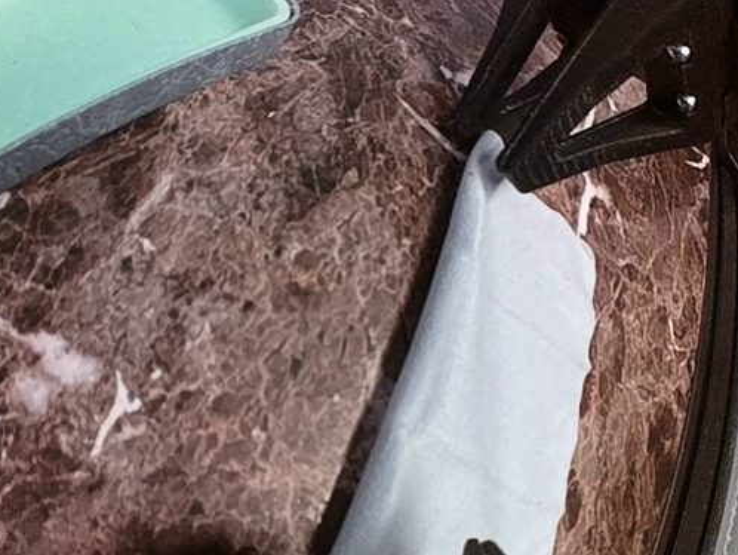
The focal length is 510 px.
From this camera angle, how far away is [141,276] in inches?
4.03

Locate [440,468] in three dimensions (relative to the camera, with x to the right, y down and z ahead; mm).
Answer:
(17, 45, 116)

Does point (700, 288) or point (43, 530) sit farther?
point (700, 288)

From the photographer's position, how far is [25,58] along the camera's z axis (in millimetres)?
99

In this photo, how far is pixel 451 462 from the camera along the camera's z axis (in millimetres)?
118

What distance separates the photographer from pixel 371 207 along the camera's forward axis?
0.138 m

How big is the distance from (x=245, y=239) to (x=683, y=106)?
5.40 inches

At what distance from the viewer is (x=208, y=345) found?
4.14 inches

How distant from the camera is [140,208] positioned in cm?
10.7

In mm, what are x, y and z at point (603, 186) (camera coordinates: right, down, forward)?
(104, -41, 207)

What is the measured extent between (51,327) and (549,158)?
5.34 inches

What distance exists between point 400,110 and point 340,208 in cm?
4.6

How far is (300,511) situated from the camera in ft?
0.338

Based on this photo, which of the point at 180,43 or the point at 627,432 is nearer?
the point at 180,43

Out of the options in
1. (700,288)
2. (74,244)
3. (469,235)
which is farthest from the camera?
(700,288)

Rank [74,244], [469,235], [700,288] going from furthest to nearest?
[700,288], [469,235], [74,244]

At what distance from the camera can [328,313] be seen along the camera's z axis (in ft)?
0.399

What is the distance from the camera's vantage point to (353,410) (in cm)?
11.7

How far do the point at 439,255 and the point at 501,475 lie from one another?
0.064 meters

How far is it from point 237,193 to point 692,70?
0.133 meters

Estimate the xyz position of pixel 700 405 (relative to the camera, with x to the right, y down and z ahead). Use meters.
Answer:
(0.157, 0.059, 0.201)

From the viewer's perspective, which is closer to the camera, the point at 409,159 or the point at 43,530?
the point at 43,530

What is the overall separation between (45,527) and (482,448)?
10.6cm
